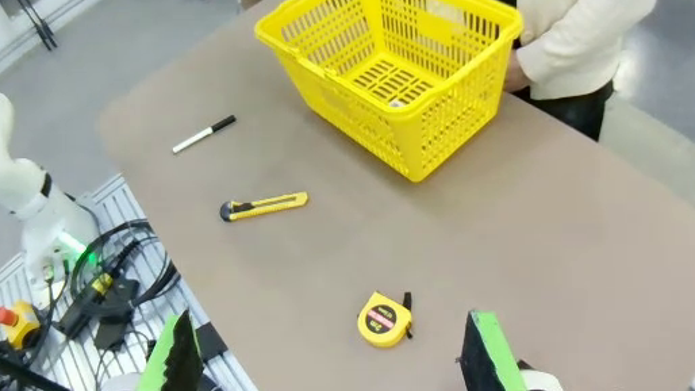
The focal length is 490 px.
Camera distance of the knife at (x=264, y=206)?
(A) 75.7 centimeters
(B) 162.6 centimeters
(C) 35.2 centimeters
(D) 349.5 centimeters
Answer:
(A)
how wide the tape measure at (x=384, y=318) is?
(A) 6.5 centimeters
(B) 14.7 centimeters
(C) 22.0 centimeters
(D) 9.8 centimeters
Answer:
(A)
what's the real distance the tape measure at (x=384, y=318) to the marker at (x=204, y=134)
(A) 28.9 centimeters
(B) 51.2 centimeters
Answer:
(B)
